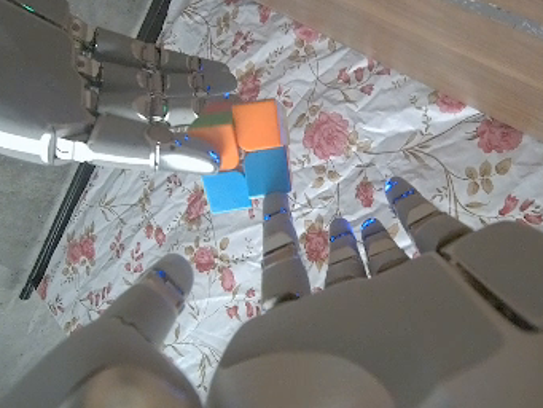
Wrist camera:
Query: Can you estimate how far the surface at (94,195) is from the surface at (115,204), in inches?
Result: About 4 in
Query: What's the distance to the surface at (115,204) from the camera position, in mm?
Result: About 931 mm
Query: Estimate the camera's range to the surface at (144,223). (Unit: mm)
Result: About 857 mm
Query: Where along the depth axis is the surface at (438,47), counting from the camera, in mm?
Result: About 375 mm
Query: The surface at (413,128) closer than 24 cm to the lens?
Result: No
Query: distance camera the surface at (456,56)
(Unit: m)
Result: About 0.37 m
